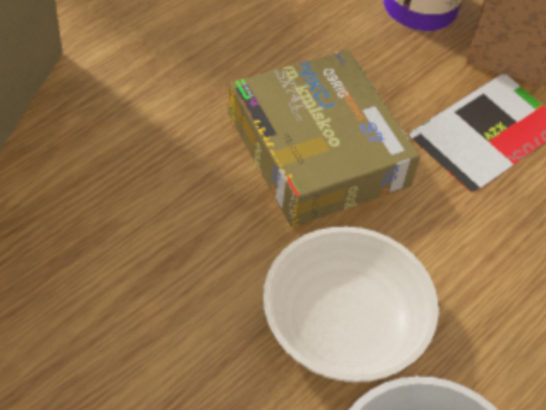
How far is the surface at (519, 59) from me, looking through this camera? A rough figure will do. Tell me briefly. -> Looks like 24 inches.
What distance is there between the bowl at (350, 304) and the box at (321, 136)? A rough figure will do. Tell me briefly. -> About 4 inches.
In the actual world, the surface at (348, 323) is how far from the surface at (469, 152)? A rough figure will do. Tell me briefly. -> About 6 inches.
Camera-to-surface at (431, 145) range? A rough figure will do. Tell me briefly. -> Looks like 23 inches.
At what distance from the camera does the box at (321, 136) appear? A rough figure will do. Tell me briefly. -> Around 21 inches.
